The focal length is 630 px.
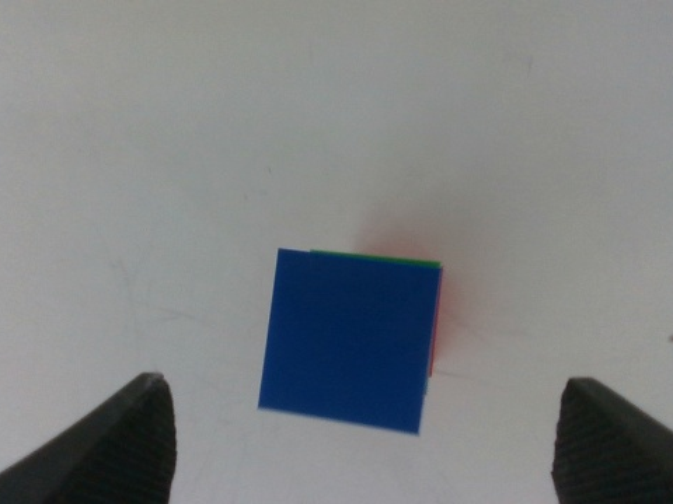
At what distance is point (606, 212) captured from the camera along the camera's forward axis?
1.053 ft

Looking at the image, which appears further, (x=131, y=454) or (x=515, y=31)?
(x=515, y=31)

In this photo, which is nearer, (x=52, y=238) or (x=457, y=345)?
(x=457, y=345)

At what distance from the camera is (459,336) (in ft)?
1.059

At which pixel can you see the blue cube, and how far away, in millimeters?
(347, 338), 199 millimeters

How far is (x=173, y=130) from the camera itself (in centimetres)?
35.3

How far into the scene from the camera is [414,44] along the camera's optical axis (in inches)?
13.39

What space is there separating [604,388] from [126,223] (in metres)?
0.297

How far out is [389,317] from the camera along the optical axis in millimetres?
199

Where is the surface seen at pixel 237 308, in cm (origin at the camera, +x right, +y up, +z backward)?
(-5.3, -3.1, -34.2)

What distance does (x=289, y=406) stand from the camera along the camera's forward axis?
199mm

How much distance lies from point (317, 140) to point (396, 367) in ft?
0.582

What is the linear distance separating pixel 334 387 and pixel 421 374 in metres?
0.027

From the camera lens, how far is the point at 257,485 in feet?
1.078

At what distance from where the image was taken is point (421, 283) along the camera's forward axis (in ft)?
0.656

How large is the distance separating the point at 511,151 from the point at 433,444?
15.5 cm

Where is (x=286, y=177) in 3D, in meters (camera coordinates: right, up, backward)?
(-0.027, 0.041, -0.344)

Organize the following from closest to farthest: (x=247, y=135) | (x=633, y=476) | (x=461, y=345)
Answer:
(x=633, y=476) → (x=461, y=345) → (x=247, y=135)
